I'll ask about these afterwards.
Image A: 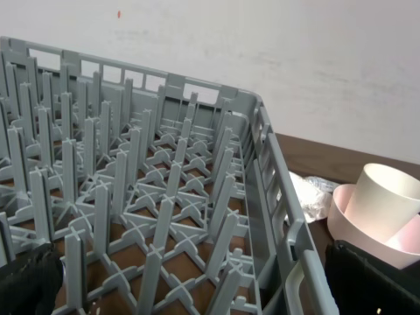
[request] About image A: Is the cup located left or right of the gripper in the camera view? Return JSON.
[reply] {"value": "right"}
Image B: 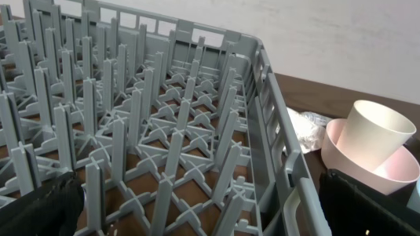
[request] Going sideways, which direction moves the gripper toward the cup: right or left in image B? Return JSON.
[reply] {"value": "right"}
